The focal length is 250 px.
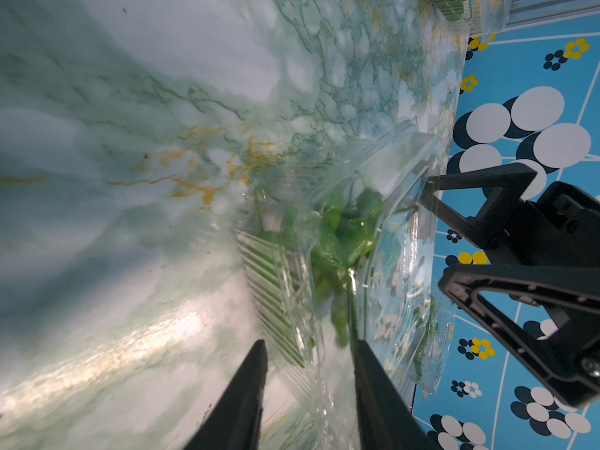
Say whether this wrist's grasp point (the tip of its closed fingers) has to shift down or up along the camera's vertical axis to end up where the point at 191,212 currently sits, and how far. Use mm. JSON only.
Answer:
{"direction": "up", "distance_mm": 52}

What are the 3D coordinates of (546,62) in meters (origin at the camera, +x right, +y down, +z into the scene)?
(0.472, -0.291, 0.456)

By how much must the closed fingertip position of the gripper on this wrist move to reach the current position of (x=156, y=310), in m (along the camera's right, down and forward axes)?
(-0.063, -0.012, 0.013)

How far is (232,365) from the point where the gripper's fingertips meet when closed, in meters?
0.075

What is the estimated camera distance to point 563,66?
0.443 metres

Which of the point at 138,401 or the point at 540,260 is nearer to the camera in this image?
the point at 138,401

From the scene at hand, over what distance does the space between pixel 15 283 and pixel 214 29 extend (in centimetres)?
10.9

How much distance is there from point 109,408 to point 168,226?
7.0 centimetres

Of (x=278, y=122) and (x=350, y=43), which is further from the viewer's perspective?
(x=350, y=43)

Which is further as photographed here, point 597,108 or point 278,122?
point 597,108

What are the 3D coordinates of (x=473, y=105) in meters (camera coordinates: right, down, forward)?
(0.382, -0.246, 0.534)

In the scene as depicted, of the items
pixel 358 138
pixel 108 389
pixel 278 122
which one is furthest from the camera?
pixel 358 138

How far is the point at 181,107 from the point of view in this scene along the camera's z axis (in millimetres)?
101

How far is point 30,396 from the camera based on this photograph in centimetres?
8.5

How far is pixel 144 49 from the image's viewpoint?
8.7cm

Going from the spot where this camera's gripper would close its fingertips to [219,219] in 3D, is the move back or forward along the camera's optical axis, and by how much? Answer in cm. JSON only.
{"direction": "forward", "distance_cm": 2.8}

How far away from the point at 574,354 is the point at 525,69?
0.595m

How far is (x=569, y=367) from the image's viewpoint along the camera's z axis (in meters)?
0.113

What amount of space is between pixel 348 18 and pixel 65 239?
20.3 centimetres

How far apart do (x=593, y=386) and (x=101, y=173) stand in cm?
20.9

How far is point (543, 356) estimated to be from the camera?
0.118m

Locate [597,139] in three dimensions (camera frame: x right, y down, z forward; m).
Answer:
(0.535, -0.143, 0.433)

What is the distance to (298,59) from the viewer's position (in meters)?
0.145

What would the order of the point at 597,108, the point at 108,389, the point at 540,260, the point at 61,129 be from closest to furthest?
the point at 61,129, the point at 108,389, the point at 540,260, the point at 597,108

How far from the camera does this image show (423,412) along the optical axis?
69.3 centimetres

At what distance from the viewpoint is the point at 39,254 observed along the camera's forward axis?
79mm

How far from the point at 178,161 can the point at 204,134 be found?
17 millimetres
